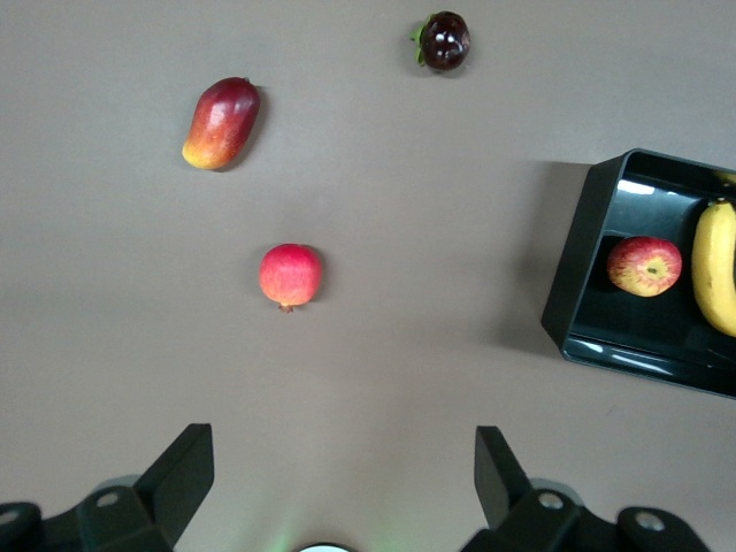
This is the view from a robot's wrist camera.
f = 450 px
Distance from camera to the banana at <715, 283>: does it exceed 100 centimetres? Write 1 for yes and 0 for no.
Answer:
0
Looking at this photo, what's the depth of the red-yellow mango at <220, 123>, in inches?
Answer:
roughly 20.3 inches
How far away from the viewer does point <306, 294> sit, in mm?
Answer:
roughly 549 millimetres
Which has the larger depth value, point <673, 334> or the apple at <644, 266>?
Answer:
point <673, 334>
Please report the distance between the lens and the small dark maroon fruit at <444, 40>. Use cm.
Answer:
roughly 49.4 centimetres
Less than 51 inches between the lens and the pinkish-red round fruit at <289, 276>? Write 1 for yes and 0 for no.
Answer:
1
